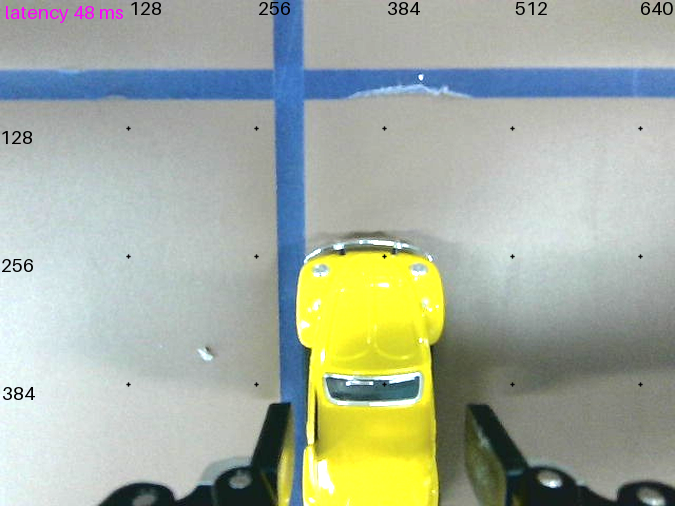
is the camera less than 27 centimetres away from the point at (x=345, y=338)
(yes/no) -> Yes
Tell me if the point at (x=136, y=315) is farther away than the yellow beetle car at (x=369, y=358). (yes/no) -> Yes
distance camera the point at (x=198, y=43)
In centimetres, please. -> It's 16.6 centimetres away.
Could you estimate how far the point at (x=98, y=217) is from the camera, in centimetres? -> I'd estimate 17.4 centimetres.
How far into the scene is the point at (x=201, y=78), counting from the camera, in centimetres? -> 16.7 centimetres, roughly.
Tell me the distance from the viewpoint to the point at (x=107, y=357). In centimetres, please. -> I'd estimate 18.2 centimetres.
